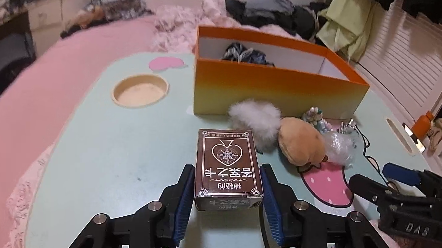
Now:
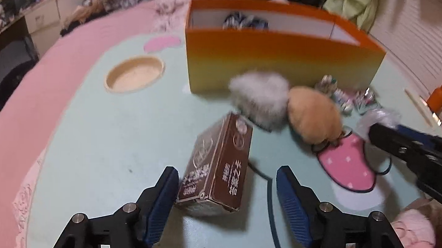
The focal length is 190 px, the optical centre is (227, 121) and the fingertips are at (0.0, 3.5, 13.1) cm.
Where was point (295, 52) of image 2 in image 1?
[288, 86]
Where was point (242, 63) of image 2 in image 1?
[241, 92]
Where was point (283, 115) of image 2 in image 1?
[274, 140]
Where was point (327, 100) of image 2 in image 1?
[312, 129]
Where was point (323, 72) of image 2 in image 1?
[311, 103]
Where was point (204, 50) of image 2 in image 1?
[210, 78]
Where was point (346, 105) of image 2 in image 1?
[329, 134]
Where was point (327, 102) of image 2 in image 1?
[312, 131]
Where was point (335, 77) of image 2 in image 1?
[321, 109]
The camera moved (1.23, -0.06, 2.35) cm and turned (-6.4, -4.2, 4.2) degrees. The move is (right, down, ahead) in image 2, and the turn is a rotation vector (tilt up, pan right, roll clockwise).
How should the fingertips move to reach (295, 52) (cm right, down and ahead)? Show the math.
Same point in image 1: (288, 86)
Lens distortion: too large to triangulate
Estimated depth ≈ 15.8 cm
Right of the camera ≈ 6.2 cm
Down from the camera ≈ -6.3 cm
From the fingertips = (right, down, depth) − fingertips = (6.2, -6.3, 15.8) − (0.0, 3.5, 13.1) = (6.2, -9.8, 2.7) cm
Between the fingers? no
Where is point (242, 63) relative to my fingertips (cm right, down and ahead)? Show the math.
Same point in image 1: (241, 92)
Lens distortion: small
Corrected for the turn = (241, 92) rotated by (6.4, 4.2, -4.2) degrees = (253, 68)
Shift in x = 253 − 242 = 11 px
Pixels from centre = 253 − 227 = 26 px
Depth = (focal length × move right − pixels from centre × move ahead) / shift = (190 × 1.23 − 26 × 2.35) / 11 = (233.7 − 61.1) / 11 = 172.6 / 11 = 15.7 cm
Right of the camera = (x − centre x) × depth / focal length = (242 − 227) × 15.7 / 190 = 1.2 cm
Down from the camera = (y − centre y) × depth / focal length = (63 − 121) × 15.7 / 190 = -4.8 cm
From the fingertips = (right, down, depth) − fingertips = (1.2, -4.8, 15.7) − (0.0, 3.5, 13.1) = (1.2, -8.3, 2.6) cm
Between the fingers? no
